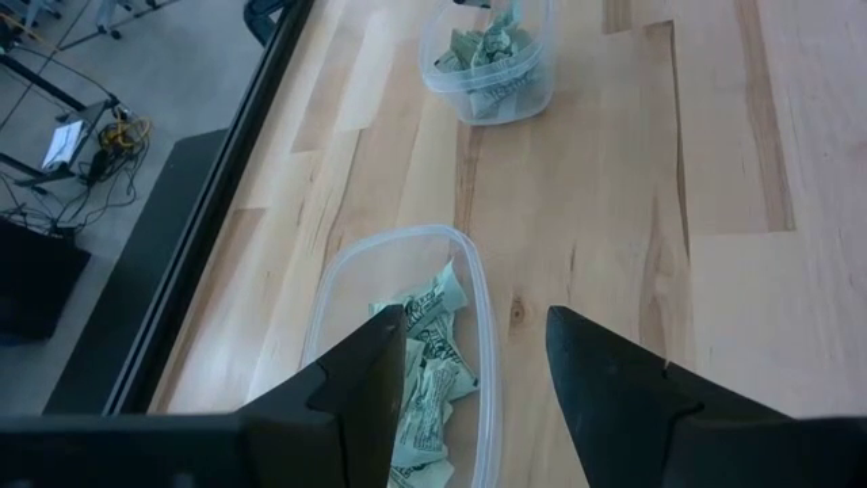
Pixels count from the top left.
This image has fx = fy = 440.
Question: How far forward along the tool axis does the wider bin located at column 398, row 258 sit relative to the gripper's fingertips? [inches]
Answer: 6.8

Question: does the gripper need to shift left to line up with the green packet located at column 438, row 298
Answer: yes

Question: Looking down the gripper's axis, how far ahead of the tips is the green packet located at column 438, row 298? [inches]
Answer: 4.4

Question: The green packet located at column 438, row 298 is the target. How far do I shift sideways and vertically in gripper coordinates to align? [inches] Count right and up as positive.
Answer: -0.4, -1.9

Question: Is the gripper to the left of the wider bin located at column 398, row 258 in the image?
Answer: no

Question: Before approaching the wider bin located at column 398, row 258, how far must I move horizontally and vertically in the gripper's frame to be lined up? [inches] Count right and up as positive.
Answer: -1.4, -2.0

